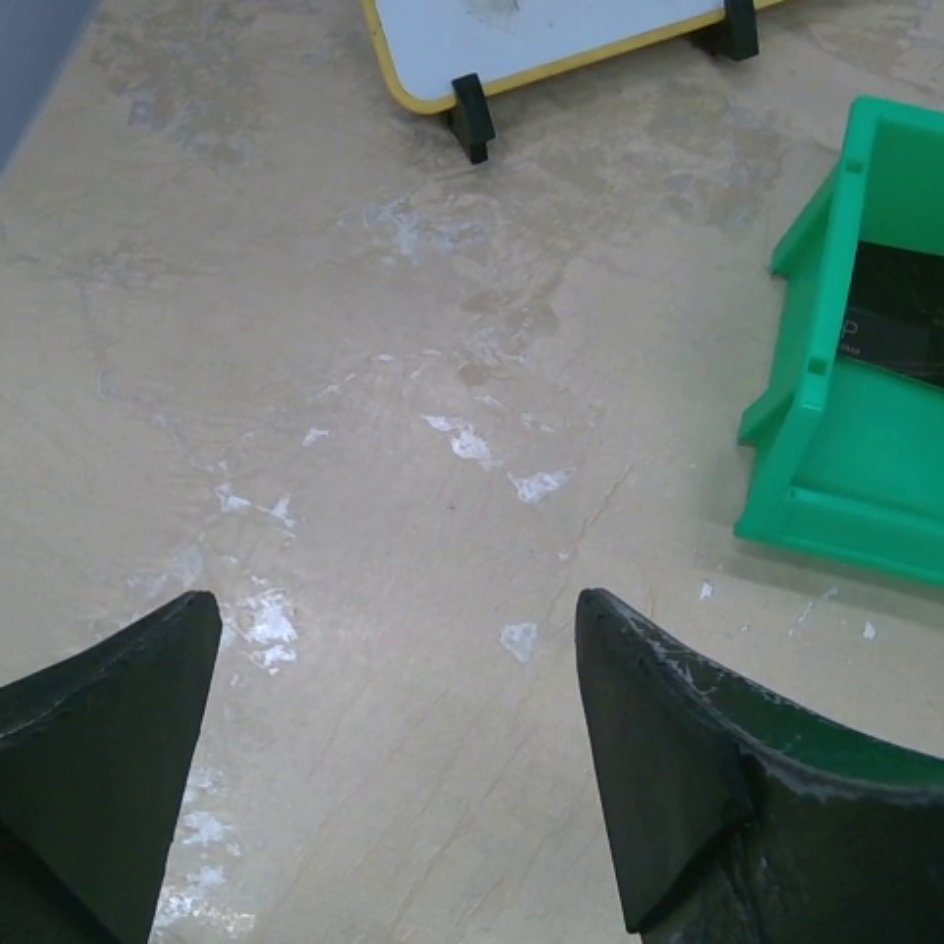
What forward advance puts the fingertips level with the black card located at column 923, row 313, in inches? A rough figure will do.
8

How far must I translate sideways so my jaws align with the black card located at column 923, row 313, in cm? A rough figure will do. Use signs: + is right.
24

